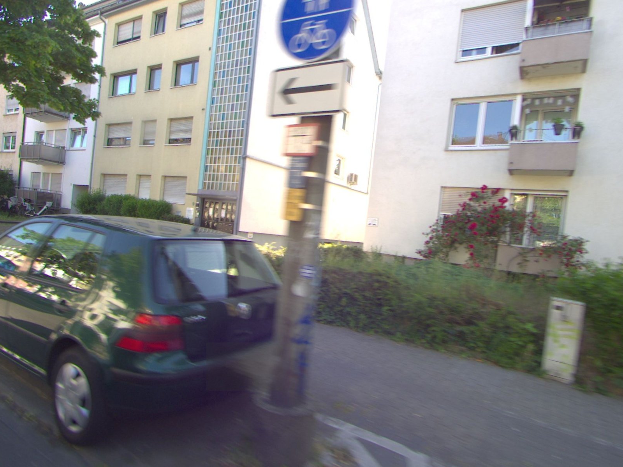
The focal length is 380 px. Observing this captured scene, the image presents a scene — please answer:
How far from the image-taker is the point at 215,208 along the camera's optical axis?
17.9m

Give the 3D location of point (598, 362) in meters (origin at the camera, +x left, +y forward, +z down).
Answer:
(-3.48, 4.58, 1.50)

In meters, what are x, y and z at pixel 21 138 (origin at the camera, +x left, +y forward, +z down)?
(20.96, 28.26, -6.61)

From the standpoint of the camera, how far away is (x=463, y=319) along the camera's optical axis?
590cm

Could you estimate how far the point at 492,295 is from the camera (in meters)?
6.72

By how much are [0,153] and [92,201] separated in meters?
15.8

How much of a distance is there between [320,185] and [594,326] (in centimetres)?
432

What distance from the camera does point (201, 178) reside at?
1791cm

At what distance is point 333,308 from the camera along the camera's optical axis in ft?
20.9

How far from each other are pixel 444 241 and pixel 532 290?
2718mm

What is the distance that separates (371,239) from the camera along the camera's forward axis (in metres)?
13.9

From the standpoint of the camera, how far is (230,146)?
17.0 meters

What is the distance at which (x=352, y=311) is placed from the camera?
6.15m

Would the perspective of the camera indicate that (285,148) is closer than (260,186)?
Yes

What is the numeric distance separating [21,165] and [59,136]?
205 inches

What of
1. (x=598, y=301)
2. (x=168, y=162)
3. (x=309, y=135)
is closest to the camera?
(x=309, y=135)

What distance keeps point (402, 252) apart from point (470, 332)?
7.97 m

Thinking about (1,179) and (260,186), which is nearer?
(260,186)

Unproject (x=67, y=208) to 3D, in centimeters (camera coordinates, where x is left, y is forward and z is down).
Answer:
(1526, 2431, -149)

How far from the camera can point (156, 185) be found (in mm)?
19581

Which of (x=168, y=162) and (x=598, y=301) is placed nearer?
(x=598, y=301)

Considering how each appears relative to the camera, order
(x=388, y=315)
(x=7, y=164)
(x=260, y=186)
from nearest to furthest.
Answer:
(x=388, y=315) < (x=260, y=186) < (x=7, y=164)

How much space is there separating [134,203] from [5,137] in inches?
740
